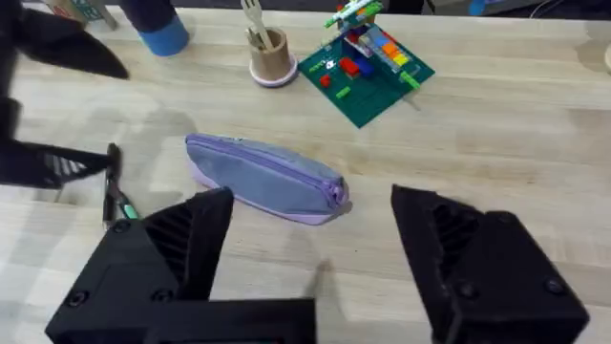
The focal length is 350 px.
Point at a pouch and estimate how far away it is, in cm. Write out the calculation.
Position in the image: (281, 182)
Endpoints: (186, 145), (341, 205)
Apparent span = √((341 - 186)² + (205 - 145)²) = 166 px
Actual span ≈ 20.7 cm
Depth = focal length × actual span / apparent span = 350 × 20.7 / 166 = 43.6 cm
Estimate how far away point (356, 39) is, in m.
0.53
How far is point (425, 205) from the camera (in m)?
0.15
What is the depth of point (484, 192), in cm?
46.8
